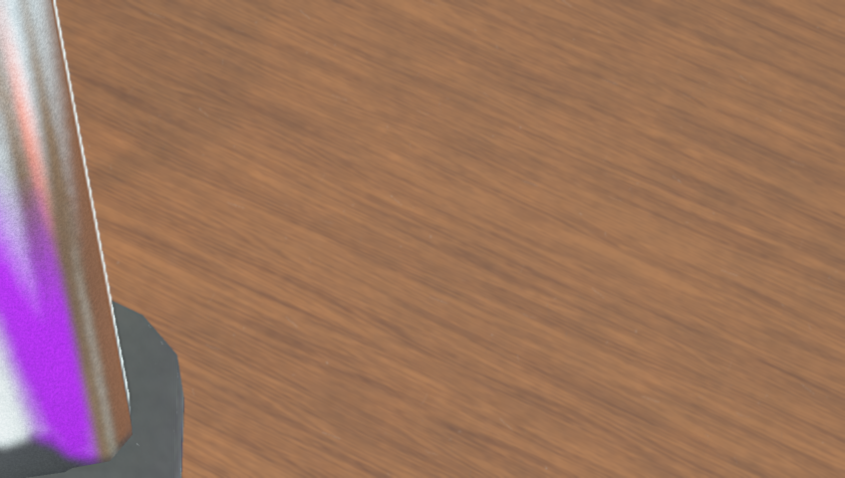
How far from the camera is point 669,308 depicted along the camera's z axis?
2.464m

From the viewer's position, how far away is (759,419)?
2.356 metres

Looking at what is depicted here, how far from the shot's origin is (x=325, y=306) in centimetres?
236.3

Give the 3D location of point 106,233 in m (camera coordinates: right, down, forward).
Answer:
(-0.325, -0.006, 2.384)

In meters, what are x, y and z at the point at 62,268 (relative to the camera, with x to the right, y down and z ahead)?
(-0.095, 0.008, 0.612)

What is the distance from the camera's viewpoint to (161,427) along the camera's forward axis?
0.695 meters

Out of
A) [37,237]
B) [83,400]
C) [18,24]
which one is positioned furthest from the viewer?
[83,400]

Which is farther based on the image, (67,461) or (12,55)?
(67,461)

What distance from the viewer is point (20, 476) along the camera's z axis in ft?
2.113

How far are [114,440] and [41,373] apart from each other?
0.047 meters

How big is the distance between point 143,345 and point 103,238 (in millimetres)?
1687

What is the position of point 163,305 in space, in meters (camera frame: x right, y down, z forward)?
(-0.259, 0.066, 2.318)

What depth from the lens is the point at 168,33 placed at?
266.9 cm

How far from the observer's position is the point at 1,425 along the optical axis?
63.0 centimetres

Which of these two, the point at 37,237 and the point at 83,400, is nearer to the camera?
the point at 37,237

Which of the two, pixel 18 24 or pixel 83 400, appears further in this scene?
pixel 83 400

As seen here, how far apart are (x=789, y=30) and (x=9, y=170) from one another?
7.947ft

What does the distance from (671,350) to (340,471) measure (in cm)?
41.7

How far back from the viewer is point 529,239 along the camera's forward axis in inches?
98.71

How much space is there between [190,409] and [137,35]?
60.2 centimetres

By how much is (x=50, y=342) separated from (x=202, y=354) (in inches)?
65.40

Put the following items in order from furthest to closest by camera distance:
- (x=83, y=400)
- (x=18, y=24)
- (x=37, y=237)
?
(x=83, y=400) > (x=37, y=237) > (x=18, y=24)

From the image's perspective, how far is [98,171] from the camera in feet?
8.060
